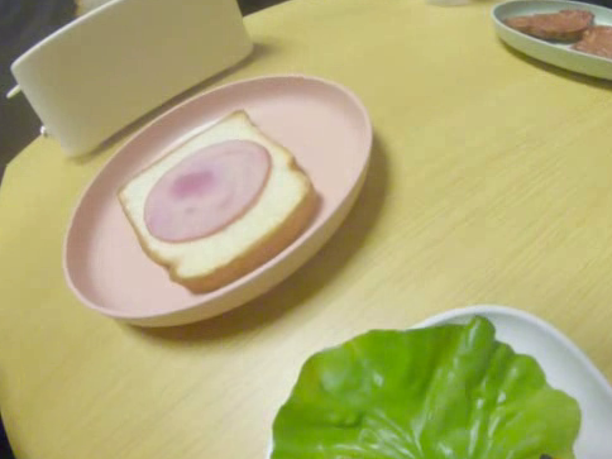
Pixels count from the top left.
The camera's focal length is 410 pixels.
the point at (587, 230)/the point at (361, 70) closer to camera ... point at (587, 230)
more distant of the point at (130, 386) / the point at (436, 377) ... point at (130, 386)
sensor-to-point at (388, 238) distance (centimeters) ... 21.3
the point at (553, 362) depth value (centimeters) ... 13.7
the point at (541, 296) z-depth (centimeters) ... 16.5
